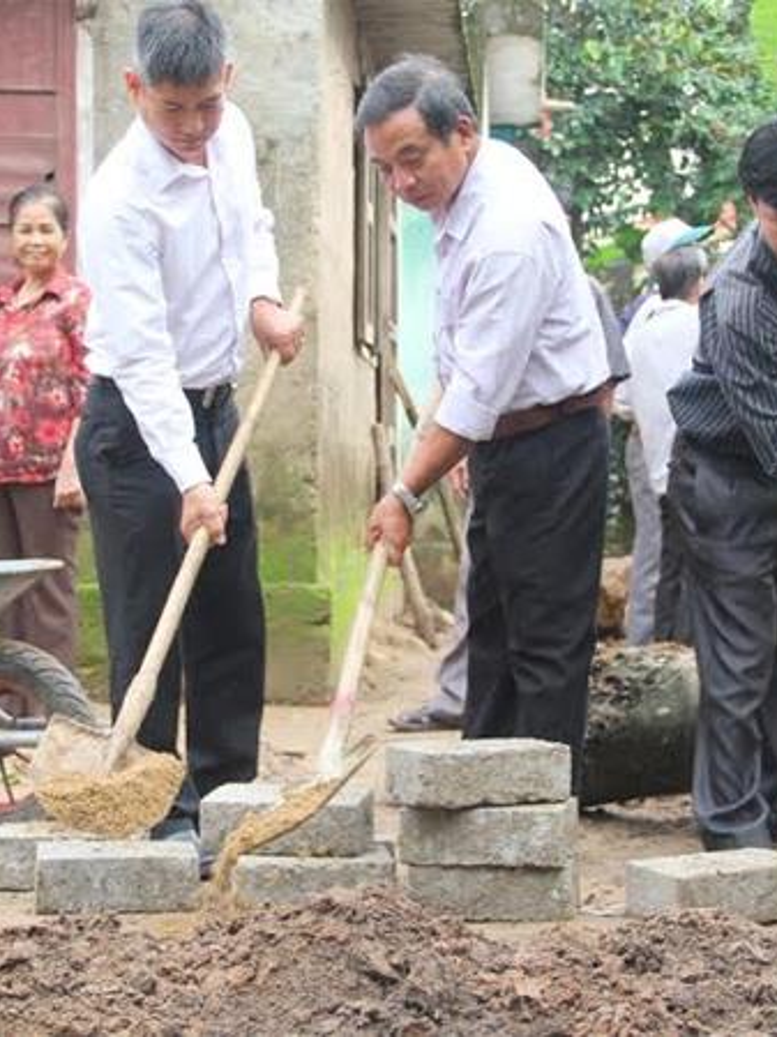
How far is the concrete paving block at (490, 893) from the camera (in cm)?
462.5
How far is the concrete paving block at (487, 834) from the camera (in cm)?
458.2
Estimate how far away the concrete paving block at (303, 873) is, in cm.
446.5
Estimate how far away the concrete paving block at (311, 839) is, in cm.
457.0
